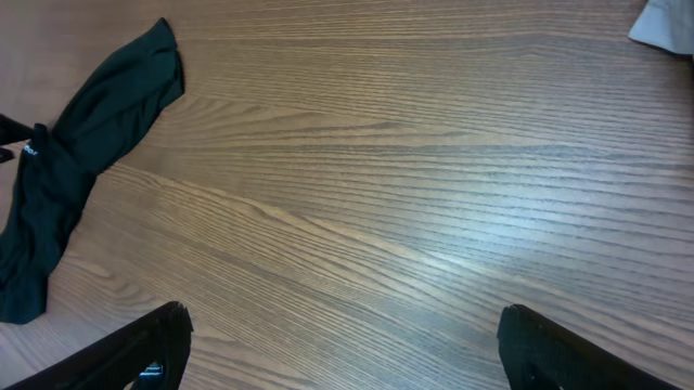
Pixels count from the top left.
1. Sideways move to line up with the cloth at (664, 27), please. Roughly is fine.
250 mm to the right
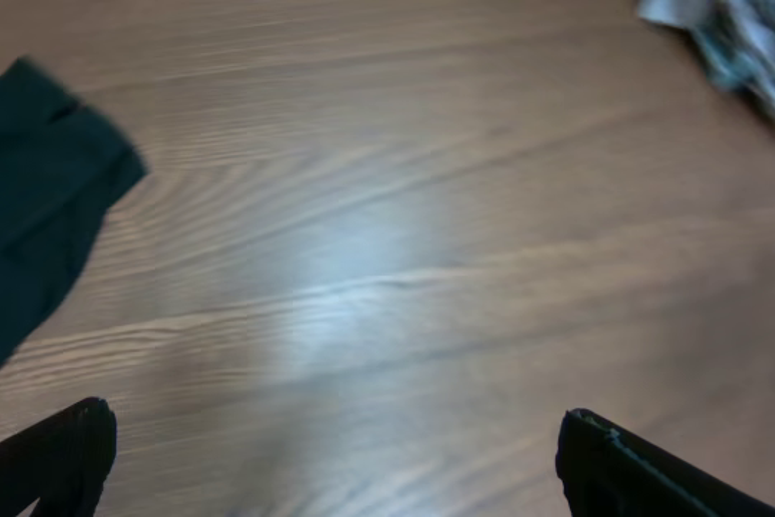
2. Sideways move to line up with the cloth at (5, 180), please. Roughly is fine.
266 mm to the left
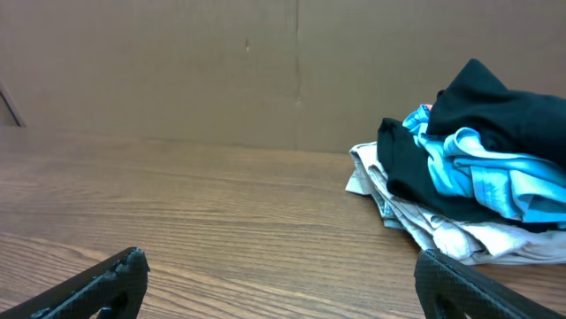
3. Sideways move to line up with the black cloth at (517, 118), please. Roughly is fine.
244 mm to the right
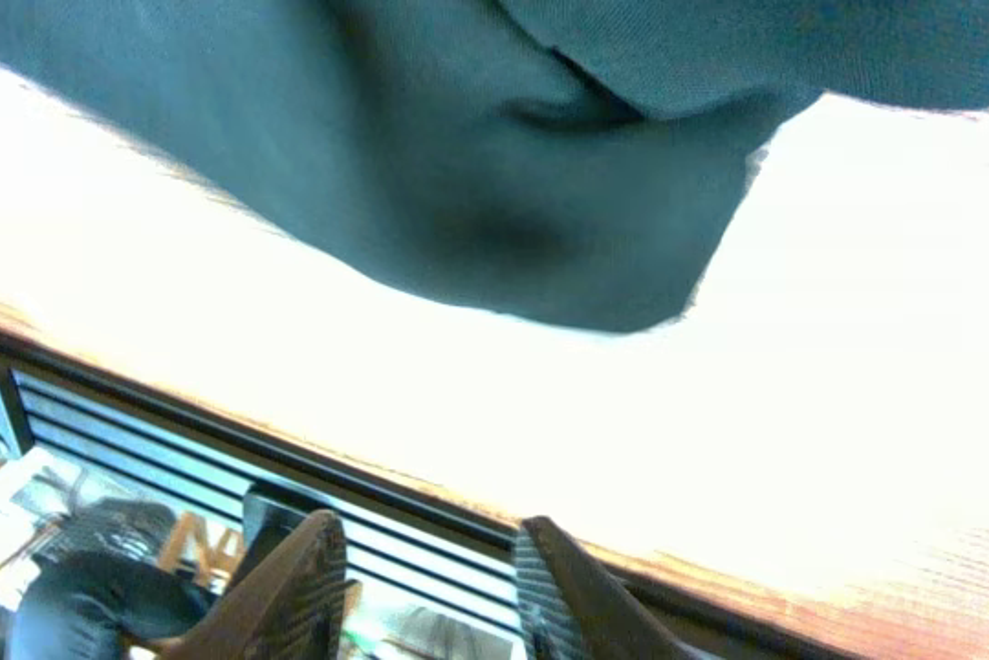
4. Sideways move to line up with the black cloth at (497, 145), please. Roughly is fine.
19 mm to the right
